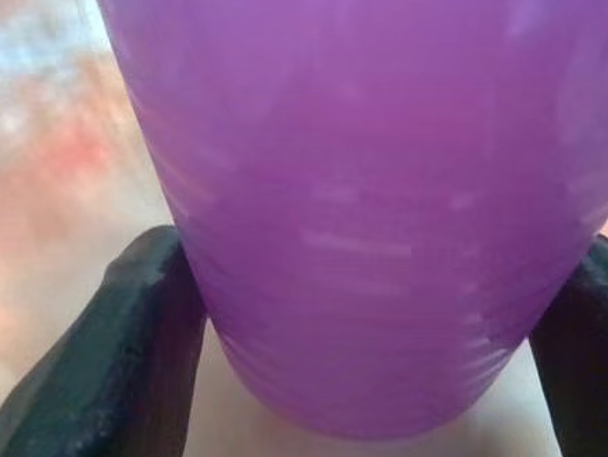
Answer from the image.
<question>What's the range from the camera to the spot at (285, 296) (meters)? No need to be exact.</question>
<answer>0.07 m</answer>
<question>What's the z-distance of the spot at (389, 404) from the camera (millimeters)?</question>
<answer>83 mm</answer>
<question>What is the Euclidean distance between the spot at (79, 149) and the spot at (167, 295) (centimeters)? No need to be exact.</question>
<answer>15 cm</answer>
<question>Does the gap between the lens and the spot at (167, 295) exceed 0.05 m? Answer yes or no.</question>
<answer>yes</answer>
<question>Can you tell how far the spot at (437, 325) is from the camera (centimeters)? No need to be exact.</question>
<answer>7 cm</answer>
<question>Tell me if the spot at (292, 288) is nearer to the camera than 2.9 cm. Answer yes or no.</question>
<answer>no</answer>
